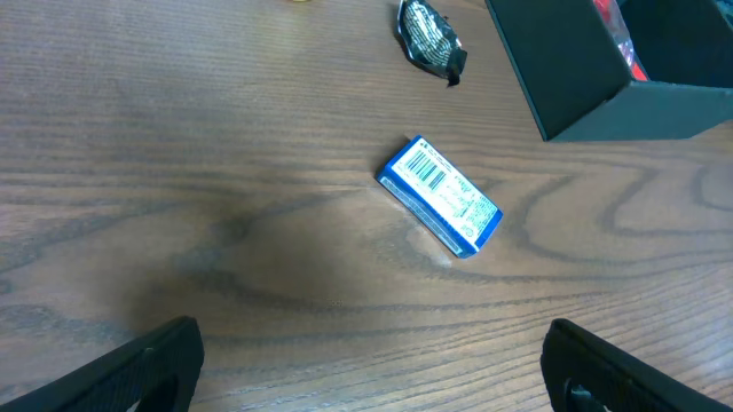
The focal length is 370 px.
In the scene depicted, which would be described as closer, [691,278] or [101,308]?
[101,308]

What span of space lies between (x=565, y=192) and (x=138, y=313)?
0.986ft

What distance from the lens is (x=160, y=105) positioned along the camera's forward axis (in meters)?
0.213

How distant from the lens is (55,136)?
0.188m

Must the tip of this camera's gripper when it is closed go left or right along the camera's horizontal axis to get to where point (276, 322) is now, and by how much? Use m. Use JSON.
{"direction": "left", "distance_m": 0.047}

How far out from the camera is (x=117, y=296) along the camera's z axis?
0.563ft

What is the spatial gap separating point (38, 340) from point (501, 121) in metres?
0.316

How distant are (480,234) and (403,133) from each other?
90mm

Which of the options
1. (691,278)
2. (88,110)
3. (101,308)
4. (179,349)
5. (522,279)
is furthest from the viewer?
(691,278)

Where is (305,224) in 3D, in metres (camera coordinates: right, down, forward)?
(-0.037, 0.010, 0.215)

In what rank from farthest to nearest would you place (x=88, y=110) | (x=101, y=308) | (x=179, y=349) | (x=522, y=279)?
(x=522, y=279) → (x=88, y=110) → (x=101, y=308) → (x=179, y=349)

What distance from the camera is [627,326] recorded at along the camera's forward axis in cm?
26.8

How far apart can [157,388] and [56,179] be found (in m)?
0.157

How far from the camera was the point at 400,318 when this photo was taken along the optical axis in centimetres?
21.3

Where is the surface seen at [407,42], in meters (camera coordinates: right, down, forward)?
(0.029, -0.129, 0.291)

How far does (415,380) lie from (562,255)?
0.487 ft

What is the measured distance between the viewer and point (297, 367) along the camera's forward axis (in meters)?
0.186

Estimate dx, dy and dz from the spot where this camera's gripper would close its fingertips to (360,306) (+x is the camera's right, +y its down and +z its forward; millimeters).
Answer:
(-4, 22, 113)

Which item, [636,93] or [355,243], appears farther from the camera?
[636,93]

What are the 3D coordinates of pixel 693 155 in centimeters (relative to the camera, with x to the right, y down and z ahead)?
(34.0, -5.4, 38.6)

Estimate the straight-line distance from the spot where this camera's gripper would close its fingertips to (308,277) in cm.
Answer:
11.4

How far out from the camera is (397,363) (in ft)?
0.667

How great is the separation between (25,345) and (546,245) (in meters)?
0.299

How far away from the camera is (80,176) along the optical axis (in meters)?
0.185

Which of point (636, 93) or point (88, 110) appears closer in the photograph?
point (88, 110)

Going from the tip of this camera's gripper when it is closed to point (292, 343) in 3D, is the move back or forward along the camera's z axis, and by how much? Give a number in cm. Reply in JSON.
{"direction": "forward", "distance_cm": 9.4}

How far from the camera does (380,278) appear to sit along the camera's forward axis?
0.716 ft
